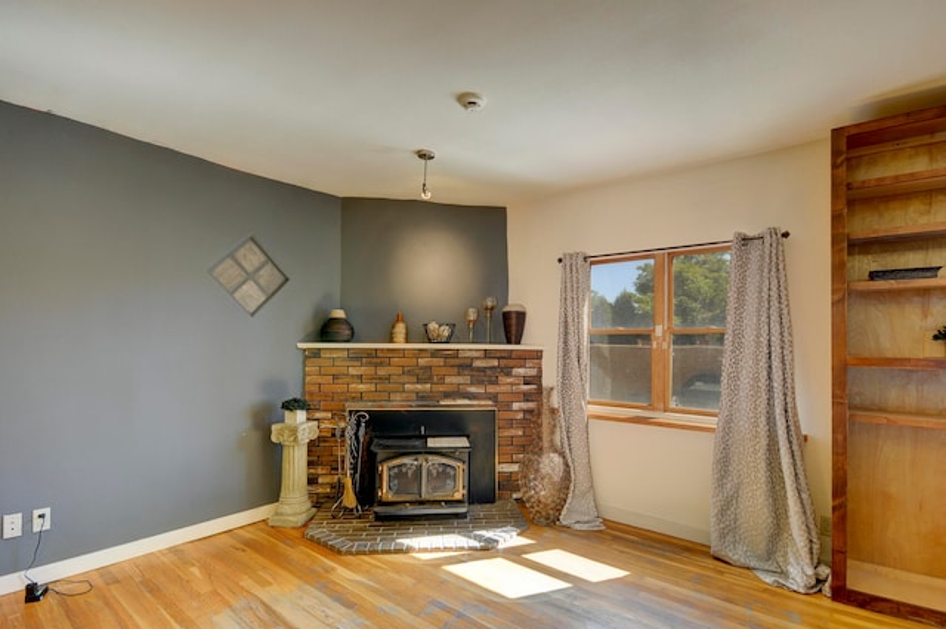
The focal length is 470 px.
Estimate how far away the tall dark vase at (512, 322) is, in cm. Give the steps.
Endpoints: (514, 303), (514, 344)
Physical size ≈ 34.6 cm
Size in pixels = 344 − 303 = 41 px
Distance from the camera = focal length × physical size ÷ size in pixels = 470 × 34.6 ÷ 41 = 396.6 cm
